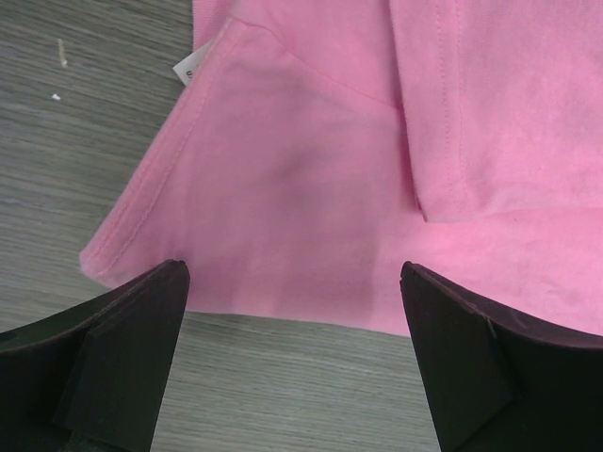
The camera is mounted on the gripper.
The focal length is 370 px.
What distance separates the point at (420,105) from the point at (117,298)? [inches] Roughly 5.1 inches in a straight line.
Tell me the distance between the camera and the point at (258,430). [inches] Approximately 7.3 inches.
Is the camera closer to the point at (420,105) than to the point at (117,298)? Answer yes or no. No
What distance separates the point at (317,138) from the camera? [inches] Somewhere near 6.1 inches.
